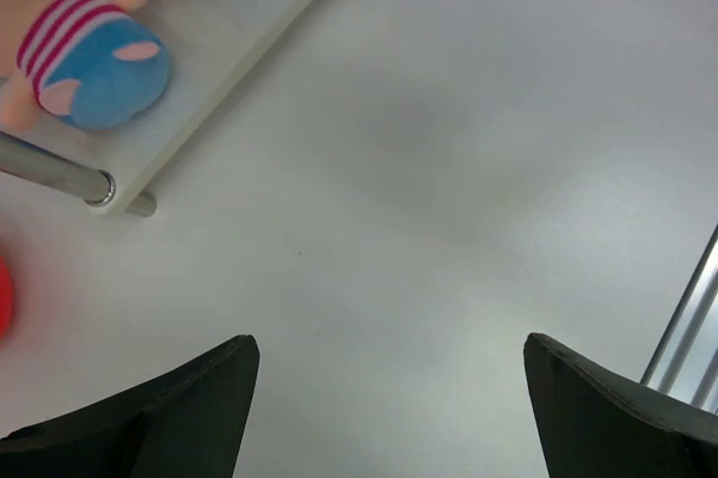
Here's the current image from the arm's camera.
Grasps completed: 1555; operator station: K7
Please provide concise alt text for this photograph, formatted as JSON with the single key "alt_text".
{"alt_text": "View from a gripper over a mostly empty pale surface, with part of a blue, pink and striped soft toy on a white shelf at the upper left."}
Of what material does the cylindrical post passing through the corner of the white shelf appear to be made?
Shiny metal
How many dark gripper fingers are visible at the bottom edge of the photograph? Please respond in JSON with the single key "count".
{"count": 2}
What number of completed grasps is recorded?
The record shows 1555 completed grasps.
how far forward along the gripper's axis is the doll seen at (87, 66) relative to the finger tips
Roughly is fine.
About 0.23 m.
teleop check: sideways distance from claw to the doll seen at (87, 66)? Roughly is fine.
0.21 m to the left, approximately.
